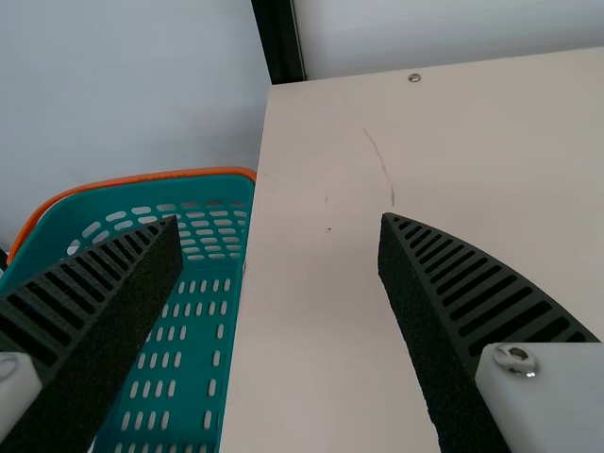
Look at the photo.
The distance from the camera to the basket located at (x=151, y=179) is 0.460 m.
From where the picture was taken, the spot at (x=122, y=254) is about 0.101 m away.
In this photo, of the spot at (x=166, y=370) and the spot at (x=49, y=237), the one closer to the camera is the spot at (x=49, y=237).
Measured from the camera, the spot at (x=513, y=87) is 0.384 m away.
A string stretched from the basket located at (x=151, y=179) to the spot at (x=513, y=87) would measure 0.428 m.
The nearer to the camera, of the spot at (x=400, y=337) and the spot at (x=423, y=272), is the spot at (x=423, y=272).
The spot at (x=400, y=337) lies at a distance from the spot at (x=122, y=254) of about 0.205 m.
